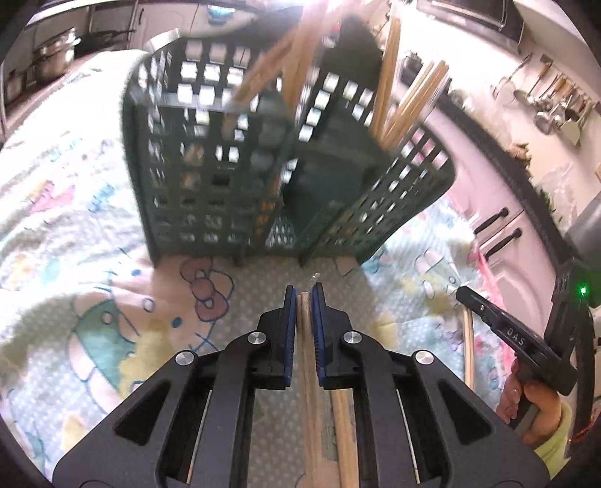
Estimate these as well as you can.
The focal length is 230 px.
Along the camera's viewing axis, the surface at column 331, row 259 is 188 millimeters out.
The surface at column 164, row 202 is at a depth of 93 millimeters.
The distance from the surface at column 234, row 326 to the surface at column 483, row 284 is 392 millimeters.
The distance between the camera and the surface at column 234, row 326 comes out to 127 millimeters.
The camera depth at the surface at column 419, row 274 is 224 millimeters.
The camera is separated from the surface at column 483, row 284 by 299 millimeters.
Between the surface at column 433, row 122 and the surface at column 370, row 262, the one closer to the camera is the surface at column 370, row 262.
